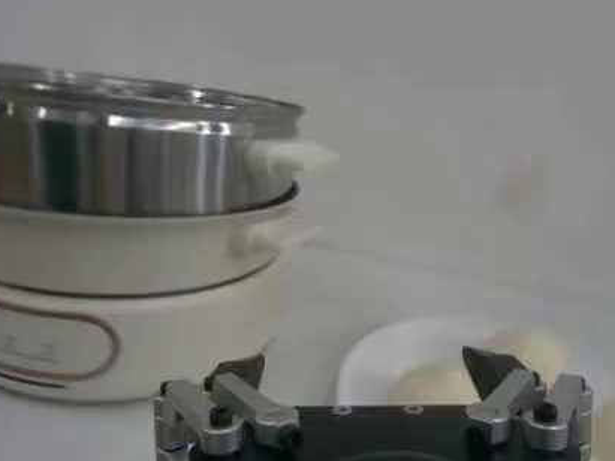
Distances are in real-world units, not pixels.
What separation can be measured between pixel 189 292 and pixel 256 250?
2.15 inches

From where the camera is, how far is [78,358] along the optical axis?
1.044 ft

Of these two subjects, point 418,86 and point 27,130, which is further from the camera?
point 418,86

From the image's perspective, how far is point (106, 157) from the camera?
0.279 m

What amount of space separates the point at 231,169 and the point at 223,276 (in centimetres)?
7.5

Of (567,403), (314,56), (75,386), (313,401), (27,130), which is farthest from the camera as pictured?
(314,56)

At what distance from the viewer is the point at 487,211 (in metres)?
0.668

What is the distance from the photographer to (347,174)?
0.715m

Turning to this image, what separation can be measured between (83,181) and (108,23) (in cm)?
62.1

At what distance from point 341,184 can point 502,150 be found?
226 mm

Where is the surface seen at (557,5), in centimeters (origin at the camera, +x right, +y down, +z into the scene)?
(30.9, -27.8, 59.3)

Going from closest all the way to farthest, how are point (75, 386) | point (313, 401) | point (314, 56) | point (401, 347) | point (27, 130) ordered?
1. point (27, 130)
2. point (75, 386)
3. point (313, 401)
4. point (401, 347)
5. point (314, 56)

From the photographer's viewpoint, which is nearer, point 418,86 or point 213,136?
point 213,136

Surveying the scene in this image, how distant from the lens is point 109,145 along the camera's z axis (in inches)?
10.89

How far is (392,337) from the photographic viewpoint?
465mm

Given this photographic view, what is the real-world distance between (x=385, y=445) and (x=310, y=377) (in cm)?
27.6

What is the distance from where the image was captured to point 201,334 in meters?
0.343

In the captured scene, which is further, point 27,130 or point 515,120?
point 515,120

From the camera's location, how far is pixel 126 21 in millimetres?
787

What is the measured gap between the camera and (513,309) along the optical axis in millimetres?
655

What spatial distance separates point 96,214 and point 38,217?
3.1 cm

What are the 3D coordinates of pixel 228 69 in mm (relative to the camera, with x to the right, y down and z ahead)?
(-117, -240, 756)

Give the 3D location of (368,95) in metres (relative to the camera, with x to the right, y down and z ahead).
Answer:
(0.087, -0.190, 0.695)
